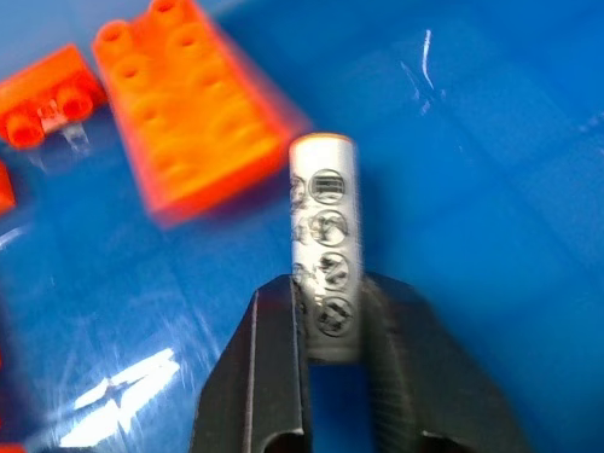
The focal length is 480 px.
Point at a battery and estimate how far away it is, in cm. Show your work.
Pixel: (323, 244)
Edge pixels: (323, 133), (330, 362)
Apparent size = √((330 − 323)² + (362 − 133)²) = 229 px
Actual size ≈ 4.6 cm
Depth = focal length × actual size ÷ apparent size = 480 × 4.6 ÷ 229 = 9.6 cm
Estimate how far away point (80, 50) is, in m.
0.157
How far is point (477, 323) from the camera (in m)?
0.103
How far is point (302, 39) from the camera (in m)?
0.138
